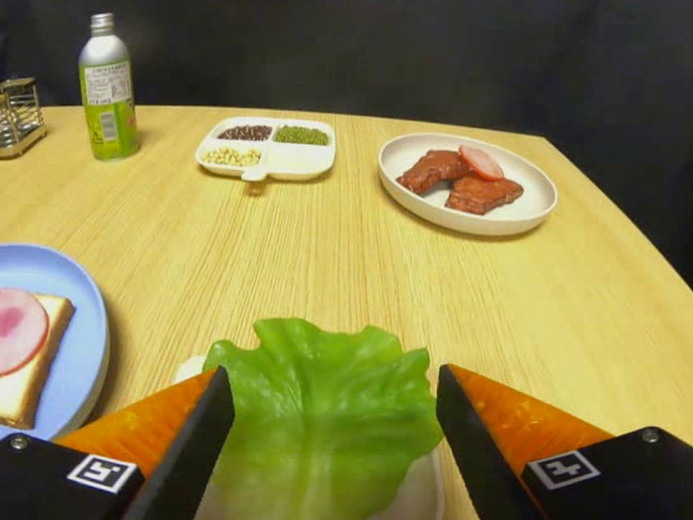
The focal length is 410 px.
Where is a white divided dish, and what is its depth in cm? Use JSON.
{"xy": [290, 161], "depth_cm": 44.7}
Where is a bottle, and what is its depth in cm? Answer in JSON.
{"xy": [102, 61], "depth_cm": 36.8}
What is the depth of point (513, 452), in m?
0.08
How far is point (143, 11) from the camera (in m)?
0.60
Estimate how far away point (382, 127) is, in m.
0.60
